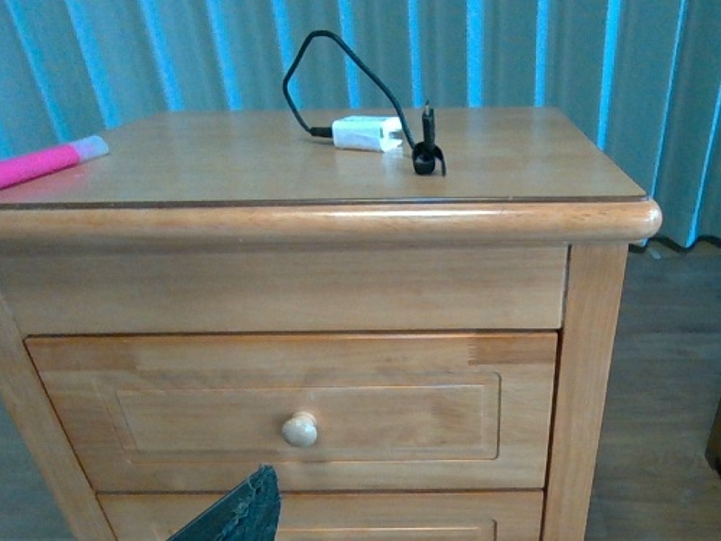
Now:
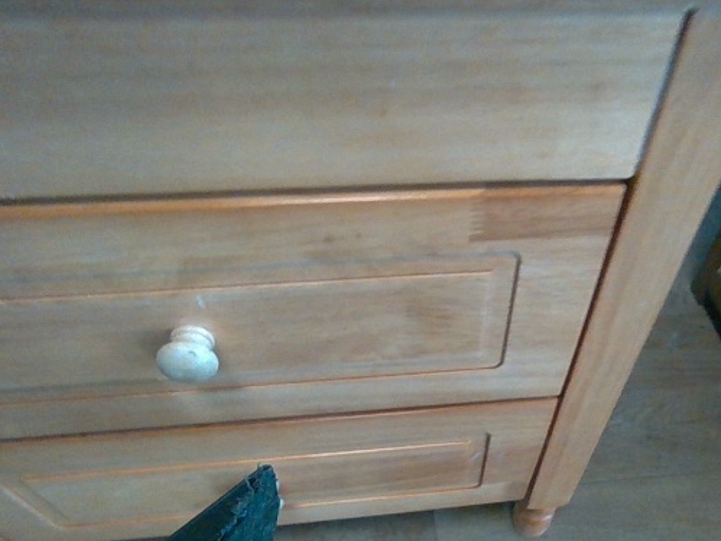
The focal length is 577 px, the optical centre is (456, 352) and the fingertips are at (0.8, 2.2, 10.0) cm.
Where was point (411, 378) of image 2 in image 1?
[436, 463]
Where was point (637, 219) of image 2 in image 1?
[569, 353]
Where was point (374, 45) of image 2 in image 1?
[416, 261]
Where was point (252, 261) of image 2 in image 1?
[345, 371]
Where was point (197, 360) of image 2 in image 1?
[306, 429]
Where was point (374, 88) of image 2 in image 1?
[415, 280]
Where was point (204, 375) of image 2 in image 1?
[307, 441]
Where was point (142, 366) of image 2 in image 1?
[270, 439]
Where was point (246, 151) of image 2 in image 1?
[351, 310]
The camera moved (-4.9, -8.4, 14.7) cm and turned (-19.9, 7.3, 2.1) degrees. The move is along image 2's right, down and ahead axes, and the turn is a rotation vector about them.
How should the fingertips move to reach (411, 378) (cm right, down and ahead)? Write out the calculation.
Match in image 1: (436, 463)
Lens distortion: small
Corrected for the turn = (436, 463) rotated by (19.9, -7.3, -2.1) degrees = (362, 262)
Shift in y = 262 - 378 = -116 px
Pixels from centre = 262 - 352 = -90 px
Depth = (focal length · move down - pixels from centre · move ahead) / shift = (577 · (-8.4) - (-90) · 14.7) / (-116) = (-4846.8 - (-1323)) / (-116) = -3523.8 / (-116) = 30.4 cm
Right of the camera = (x - centre x) · depth / focal length = (411 - 456) · 30.4 / 577 = -2.4 cm
Down from the camera = (y - centre y) · depth / focal length = (378 - 352) · 30.4 / 577 = 1.4 cm
Offset = (right, down, depth) - fingertips = (-2.4, 1.4, 30.4) - (0.8, 2.2, 10.0) = (-3.2, -0.8, 20.4) cm
Would the fingertips close on that exact spot? no
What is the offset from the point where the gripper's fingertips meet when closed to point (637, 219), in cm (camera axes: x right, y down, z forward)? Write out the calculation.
Match in image 1: (569, 353)
Lens distortion: small
Corrected for the turn = (569, 353) rotated by (19.9, -7.3, -2.1) degrees = (494, 143)
Shift in x = 494 - 637 = -143 px
Pixels from centre = 494 - 456 = 38 px
Depth = (focal length · move right - pixels from centre · move ahead) / shift = (577 · (-4.9) - 38 · 14.7) / (-143) = (-2827.3 - 558.6) / (-143) = -3385.9 / (-143) = 23.7 cm
Right of the camera = (x - centre x) · depth / focal length = (637 - 456) · 23.7 / 577 = 7.4 cm
Down from the camera = (y - centre y) · depth / focal length = (219 - 352) · 23.7 / 577 = -5.5 cm
Offset = (right, down, depth) - fingertips = (7.4, -5.5, 23.7) - (0.8, 2.2, 10.0) = (6.6, -7.7, 13.7) cm
Would the fingertips close on that exact spot? no
